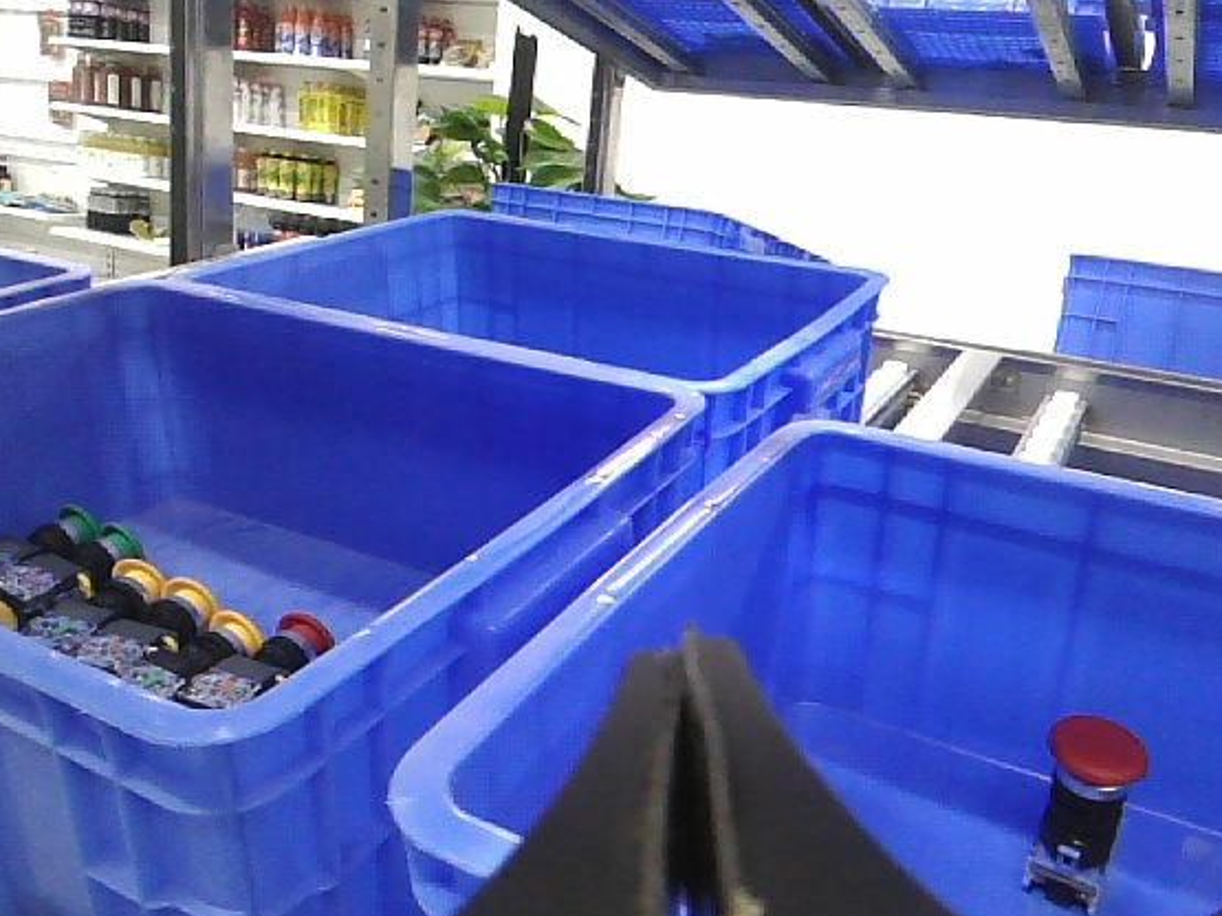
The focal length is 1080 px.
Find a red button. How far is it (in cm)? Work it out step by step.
Pixel: (1093, 747)
Opposite edges: (1053, 751), (1146, 751)
Apparent size = 1146 − 1053 = 93 px
Real size ≈ 3.7 cm
Depth = focal length × real size ÷ apparent size = 1080 × 3.7 ÷ 93 = 43.0 cm
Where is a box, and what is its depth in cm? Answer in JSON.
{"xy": [765, 307], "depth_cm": 88.3}
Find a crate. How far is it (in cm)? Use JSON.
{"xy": [428, 489], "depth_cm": 66.4}
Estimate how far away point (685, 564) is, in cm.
42.3
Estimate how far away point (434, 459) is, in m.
0.652
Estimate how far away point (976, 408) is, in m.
1.158
